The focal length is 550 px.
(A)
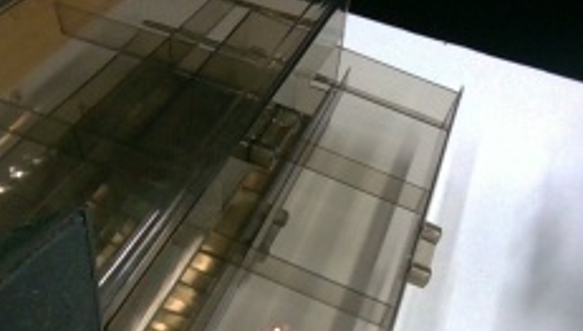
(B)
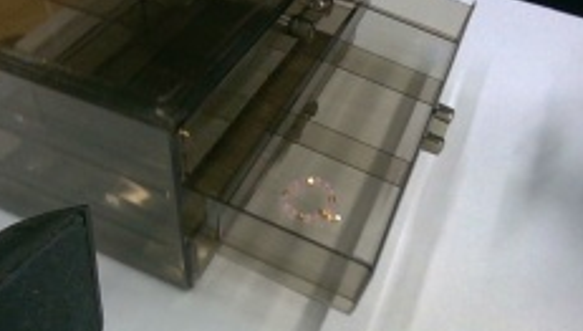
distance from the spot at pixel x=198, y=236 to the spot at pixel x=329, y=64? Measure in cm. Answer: That's roughly 15.9 cm.
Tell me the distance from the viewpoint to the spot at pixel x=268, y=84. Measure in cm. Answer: 26.1 cm or so.
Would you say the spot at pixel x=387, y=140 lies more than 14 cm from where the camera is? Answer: Yep
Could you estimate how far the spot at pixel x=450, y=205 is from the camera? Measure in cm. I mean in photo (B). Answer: Roughly 30.8 cm from the viewpoint.
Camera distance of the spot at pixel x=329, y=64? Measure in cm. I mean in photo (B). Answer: 34.5 cm, roughly.
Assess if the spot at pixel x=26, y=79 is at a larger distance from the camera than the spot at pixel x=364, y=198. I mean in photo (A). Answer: Nope
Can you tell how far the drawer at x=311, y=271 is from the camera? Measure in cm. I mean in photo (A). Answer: Around 27.5 cm.
